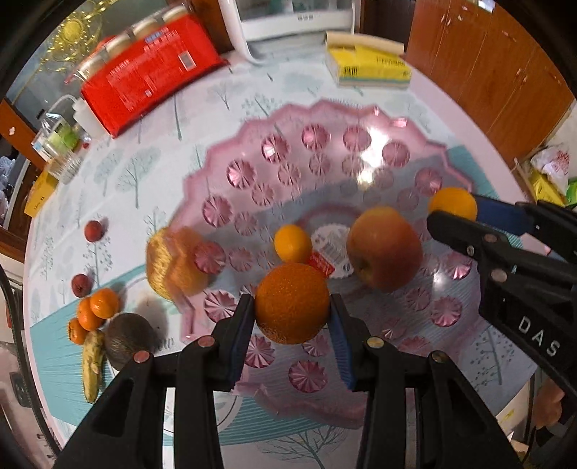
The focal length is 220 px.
estimated depth of the apple @ x=384, y=249 (centimeters):
14.8
the small orange @ x=293, y=242 z-depth (centimeters):
18.5
the yellow pear @ x=170, y=263 depth (centimeters):
15.3
